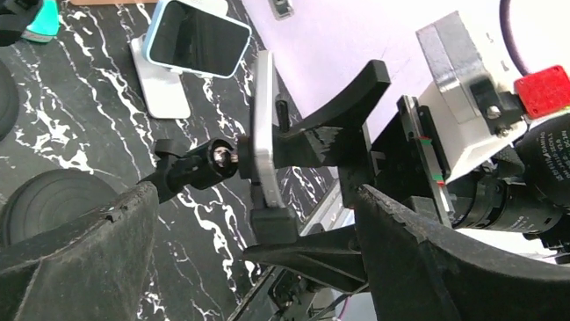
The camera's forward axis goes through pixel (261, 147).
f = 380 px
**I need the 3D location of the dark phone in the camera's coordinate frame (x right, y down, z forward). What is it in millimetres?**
(-72, -122, 443)

